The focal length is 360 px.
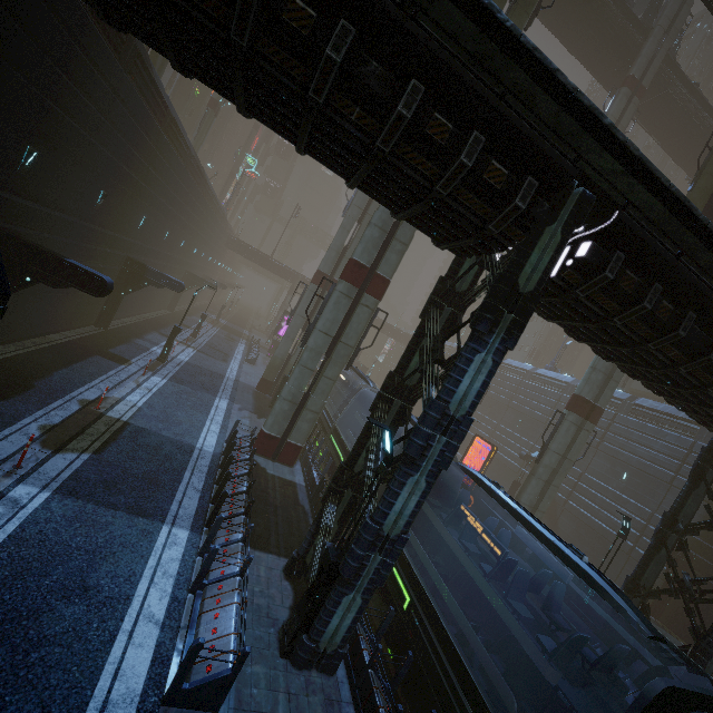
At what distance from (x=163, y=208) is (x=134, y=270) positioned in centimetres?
496

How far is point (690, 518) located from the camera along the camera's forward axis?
14.4 metres

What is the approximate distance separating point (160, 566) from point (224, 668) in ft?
10.6

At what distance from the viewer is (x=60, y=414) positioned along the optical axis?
12.2 meters

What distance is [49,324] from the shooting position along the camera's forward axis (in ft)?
58.4

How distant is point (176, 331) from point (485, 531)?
67.3 ft

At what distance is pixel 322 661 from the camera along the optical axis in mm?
7961

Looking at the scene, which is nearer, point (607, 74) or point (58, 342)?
point (58, 342)

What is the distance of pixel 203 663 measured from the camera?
659 centimetres

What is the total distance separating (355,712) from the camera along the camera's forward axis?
7594 mm

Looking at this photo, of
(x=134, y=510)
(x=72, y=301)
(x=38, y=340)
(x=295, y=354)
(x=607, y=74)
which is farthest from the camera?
(x=607, y=74)

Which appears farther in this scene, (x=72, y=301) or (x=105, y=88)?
(x=72, y=301)

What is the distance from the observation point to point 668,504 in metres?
25.6

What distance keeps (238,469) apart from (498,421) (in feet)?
122

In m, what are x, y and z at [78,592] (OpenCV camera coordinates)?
(-5.55, 4.71, 7.12)

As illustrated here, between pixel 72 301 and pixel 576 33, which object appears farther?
pixel 576 33

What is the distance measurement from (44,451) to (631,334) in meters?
16.1

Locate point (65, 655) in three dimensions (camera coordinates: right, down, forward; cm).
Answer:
(-495, 508, 605)

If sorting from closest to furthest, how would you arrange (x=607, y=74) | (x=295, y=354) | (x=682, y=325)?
(x=682, y=325) < (x=295, y=354) < (x=607, y=74)

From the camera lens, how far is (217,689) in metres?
6.28

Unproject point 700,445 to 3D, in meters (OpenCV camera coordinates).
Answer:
(24.42, 6.29, 25.33)

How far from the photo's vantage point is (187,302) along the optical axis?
169 feet

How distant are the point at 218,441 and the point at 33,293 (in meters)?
9.81
